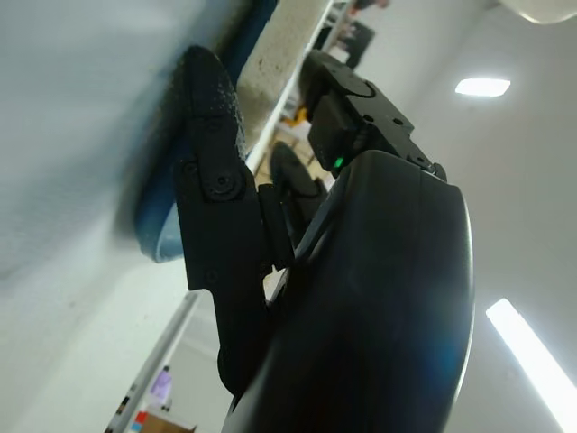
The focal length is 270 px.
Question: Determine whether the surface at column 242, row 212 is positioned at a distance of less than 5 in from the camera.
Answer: yes

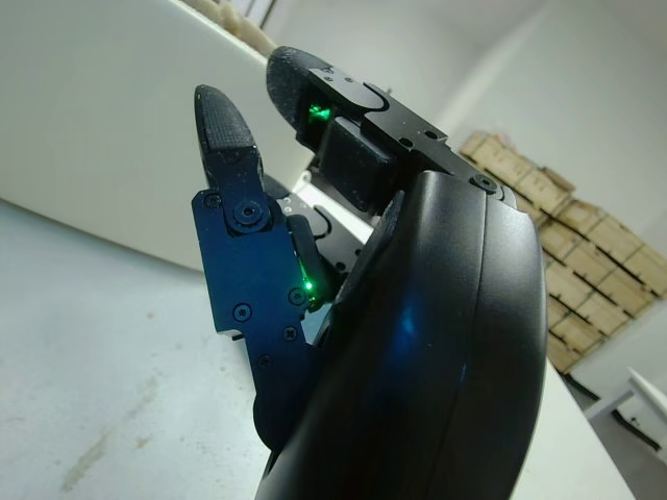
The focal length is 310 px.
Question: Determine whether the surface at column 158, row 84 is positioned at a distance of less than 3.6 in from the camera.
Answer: no

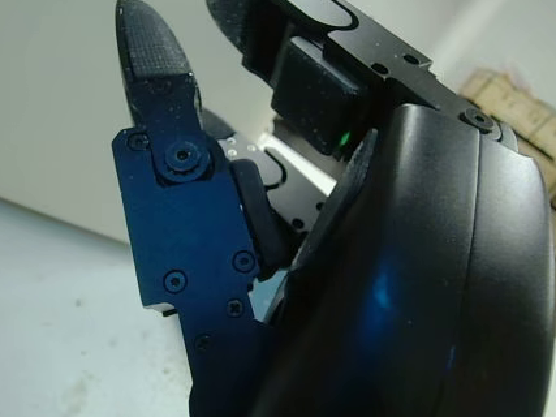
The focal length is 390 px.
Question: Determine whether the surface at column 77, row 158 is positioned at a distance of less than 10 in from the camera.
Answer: yes

